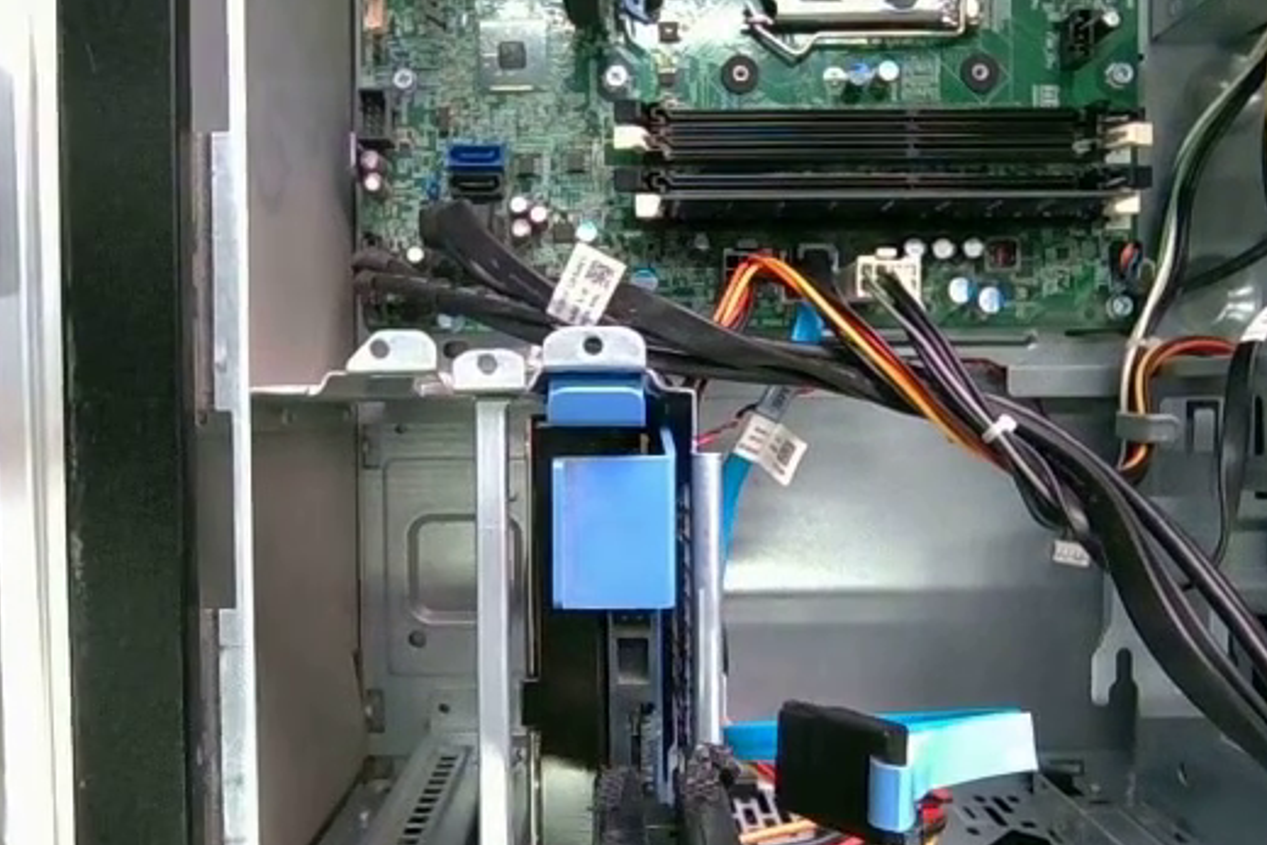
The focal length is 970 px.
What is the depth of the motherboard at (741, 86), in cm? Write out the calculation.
Real span ≈ 24.1 cm
Endpoints: (361, 86), (1136, 86)
Span in the image = 1136 - 361 = 775 px
Depth = focal length * real span / span in the image = 970 * 24.1 / 775 = 30.2 cm
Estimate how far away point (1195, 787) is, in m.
0.279
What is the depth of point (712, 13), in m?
0.300
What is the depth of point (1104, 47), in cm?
29.8
